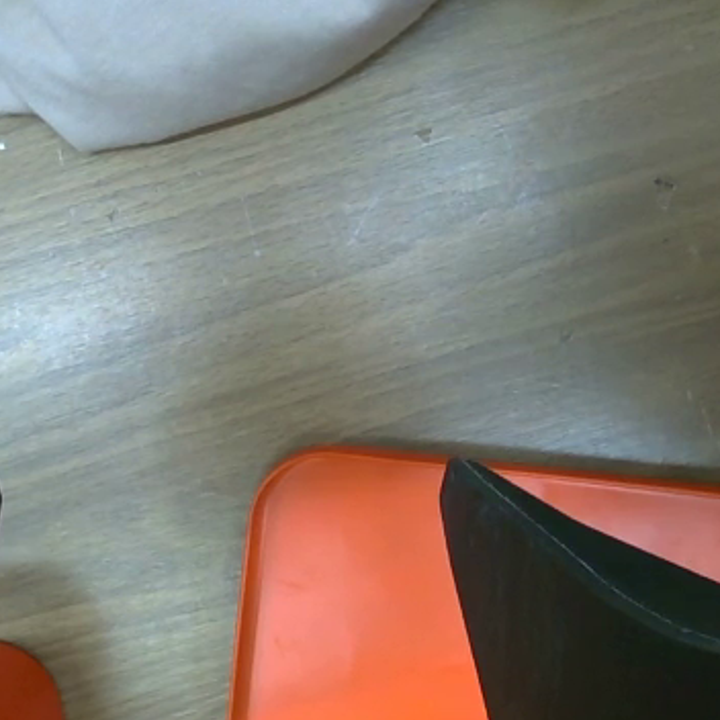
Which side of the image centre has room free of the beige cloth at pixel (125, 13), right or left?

right

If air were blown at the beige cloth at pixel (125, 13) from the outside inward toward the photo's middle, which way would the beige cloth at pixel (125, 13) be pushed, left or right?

right

